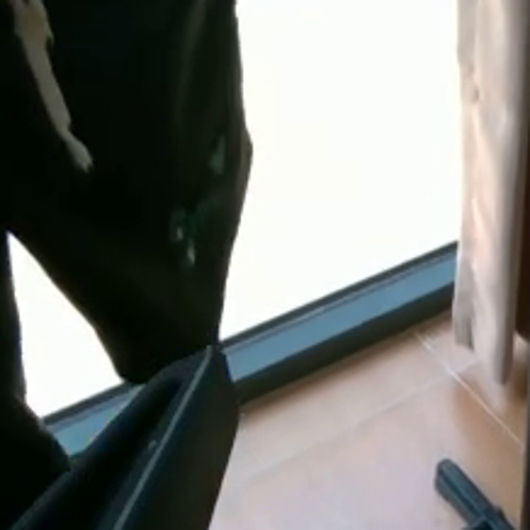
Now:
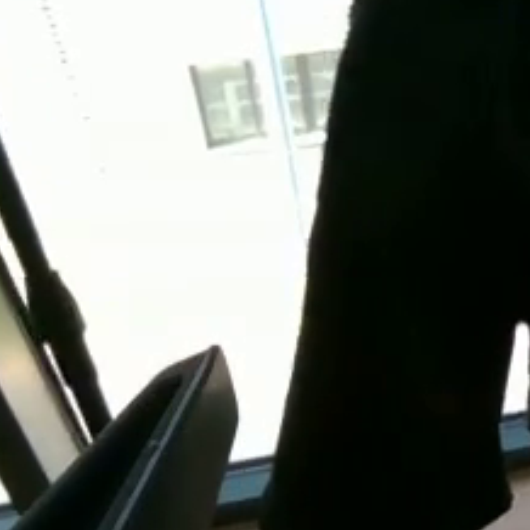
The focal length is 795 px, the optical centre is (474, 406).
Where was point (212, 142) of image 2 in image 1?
out of view
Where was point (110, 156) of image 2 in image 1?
out of view
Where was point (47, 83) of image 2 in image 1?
out of view
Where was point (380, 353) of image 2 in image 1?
out of view
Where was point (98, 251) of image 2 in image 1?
out of view
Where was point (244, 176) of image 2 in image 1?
out of view
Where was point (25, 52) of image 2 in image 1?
out of view
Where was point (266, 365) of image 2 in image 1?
out of view
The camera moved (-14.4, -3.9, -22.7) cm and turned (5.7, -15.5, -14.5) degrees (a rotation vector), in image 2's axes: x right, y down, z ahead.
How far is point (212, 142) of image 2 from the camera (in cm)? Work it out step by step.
In image 1: out of view, so can't triangulate
Depth by eye ~ 116.0 cm
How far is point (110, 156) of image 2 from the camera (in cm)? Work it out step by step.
In image 1: out of view, so can't triangulate
Depth by eye ~ 114.2 cm
